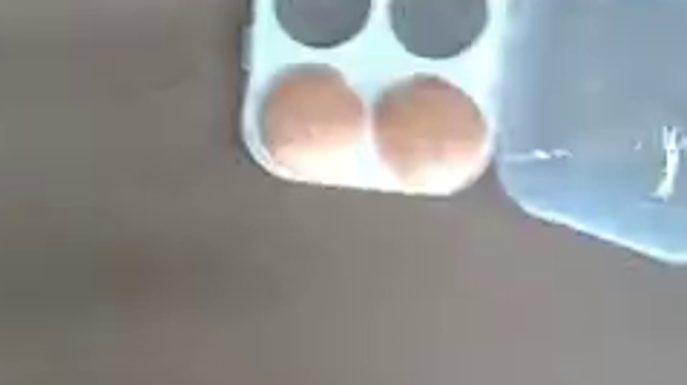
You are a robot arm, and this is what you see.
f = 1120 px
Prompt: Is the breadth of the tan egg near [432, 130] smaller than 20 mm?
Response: no

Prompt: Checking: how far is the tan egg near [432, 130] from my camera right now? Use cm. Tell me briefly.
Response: Relative to the camera, the tan egg near [432, 130] sits at a depth of 44.1 cm.

